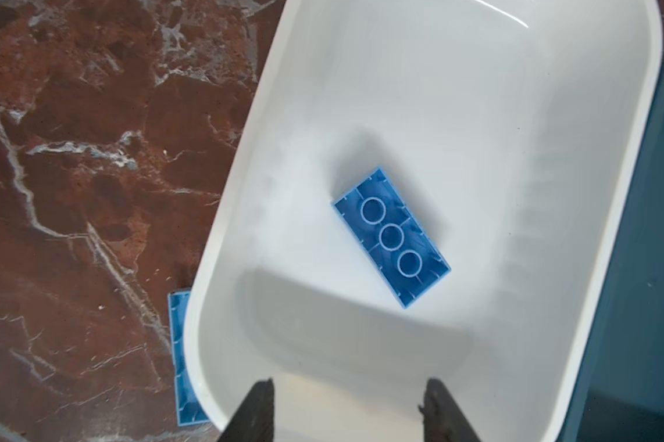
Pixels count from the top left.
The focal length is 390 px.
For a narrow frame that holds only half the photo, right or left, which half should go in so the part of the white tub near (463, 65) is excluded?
left
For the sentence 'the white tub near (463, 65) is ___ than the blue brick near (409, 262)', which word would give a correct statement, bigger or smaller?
bigger
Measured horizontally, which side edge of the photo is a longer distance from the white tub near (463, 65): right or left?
left
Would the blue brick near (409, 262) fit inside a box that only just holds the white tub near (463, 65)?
yes
